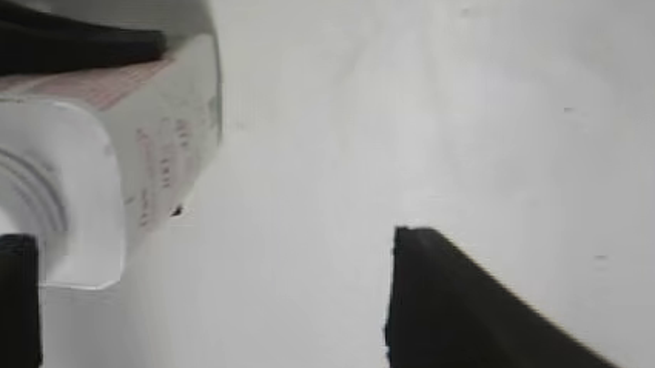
axial distance tip to the bottle at pixel 136,150: 9.1 cm
the bottle at pixel 136,150 left/right of gripper: left
